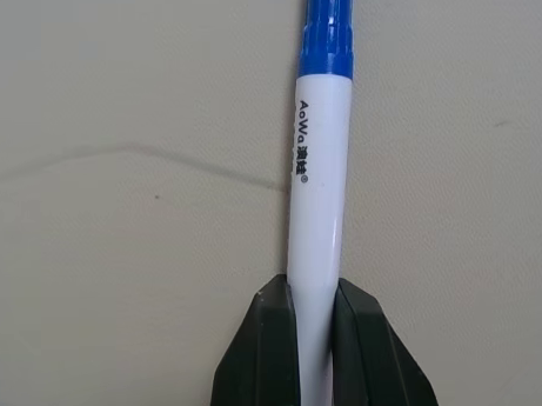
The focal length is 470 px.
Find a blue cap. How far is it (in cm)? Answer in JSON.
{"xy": [328, 32], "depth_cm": 10.7}
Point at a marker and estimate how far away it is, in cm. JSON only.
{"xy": [326, 64], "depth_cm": 10.7}
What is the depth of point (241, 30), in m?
0.12
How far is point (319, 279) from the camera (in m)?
0.12
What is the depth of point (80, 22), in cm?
12.3
